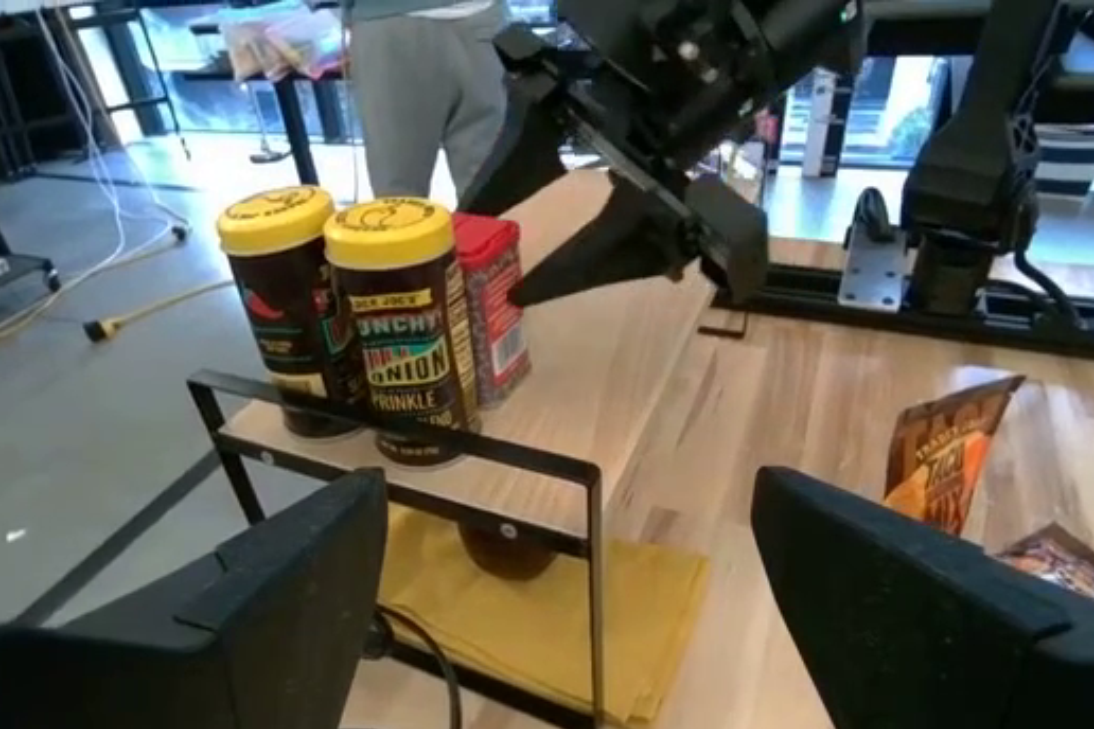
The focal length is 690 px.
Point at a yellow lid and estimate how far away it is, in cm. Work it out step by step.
Pixel: (270, 223)
Edges: (221, 234), (332, 207)
Span in pixels = √((332 - 221)² + (234 - 207)²) = 114 px
True span ≈ 4.4 cm
Depth = focal length × true span / span in pixels = 690 × 4.4 / 114 = 26.6 cm
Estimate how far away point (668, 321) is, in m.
0.388
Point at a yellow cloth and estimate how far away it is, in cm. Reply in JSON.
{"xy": [505, 626], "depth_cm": 39.8}
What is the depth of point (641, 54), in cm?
26.6
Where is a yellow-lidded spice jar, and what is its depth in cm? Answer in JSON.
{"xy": [389, 236], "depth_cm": 24.7}
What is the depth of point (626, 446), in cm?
30.6
